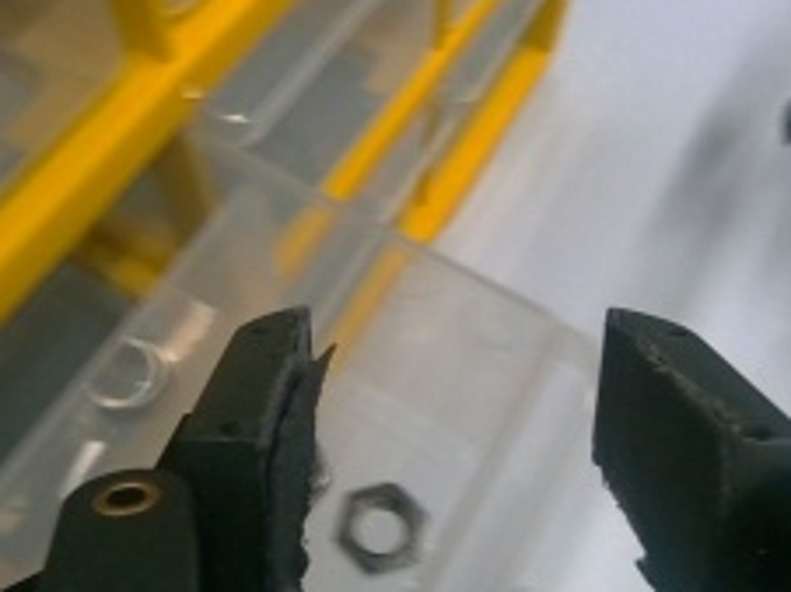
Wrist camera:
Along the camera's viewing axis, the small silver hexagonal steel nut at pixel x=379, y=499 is 13 inches out.
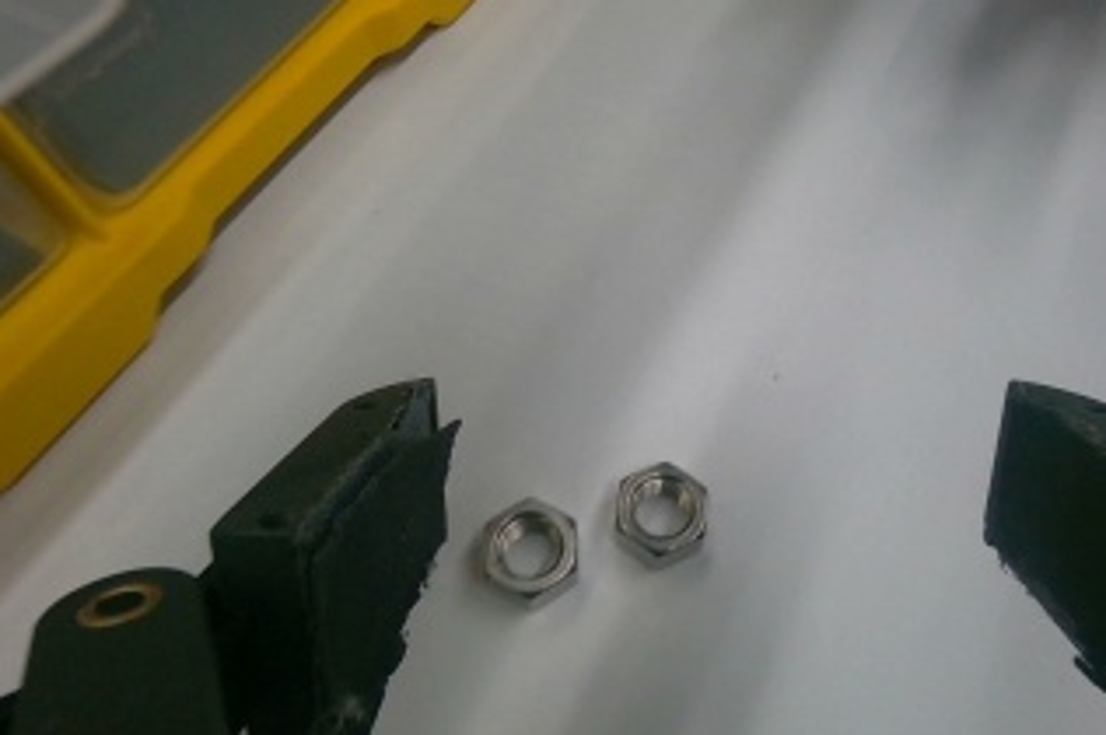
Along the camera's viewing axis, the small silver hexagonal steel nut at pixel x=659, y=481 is 7 inches out.
